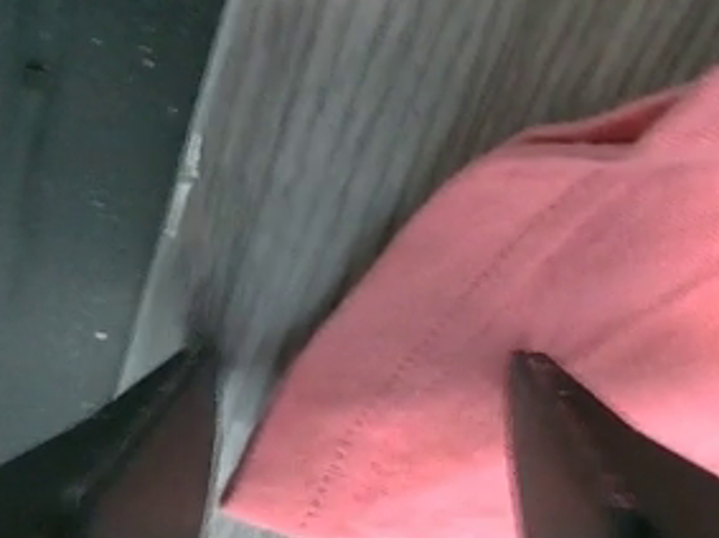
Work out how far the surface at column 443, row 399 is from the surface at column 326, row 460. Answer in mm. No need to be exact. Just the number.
21

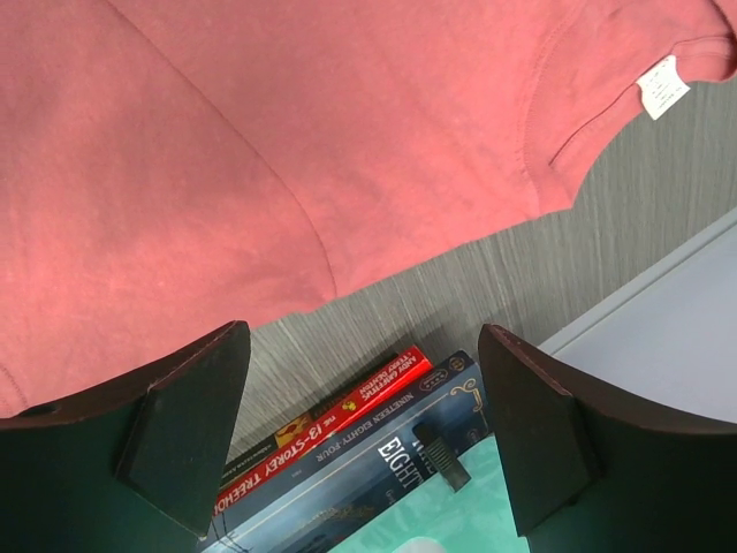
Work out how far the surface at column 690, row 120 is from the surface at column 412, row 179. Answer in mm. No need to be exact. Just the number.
229

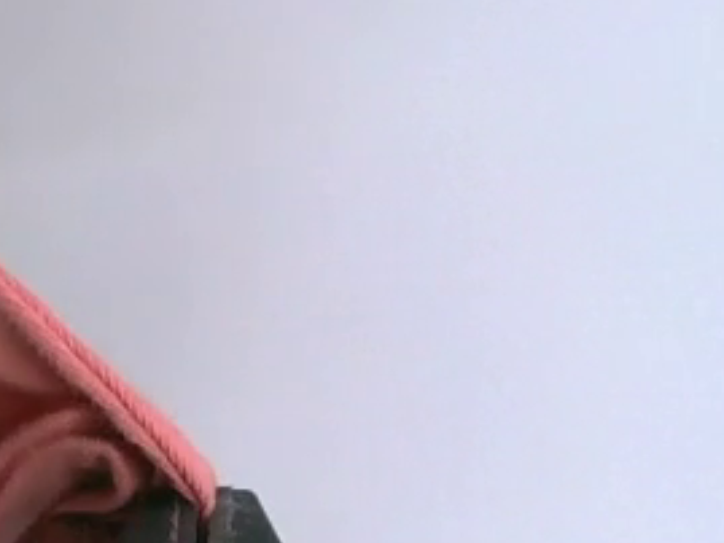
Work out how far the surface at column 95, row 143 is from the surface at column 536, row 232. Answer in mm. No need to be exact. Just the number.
153

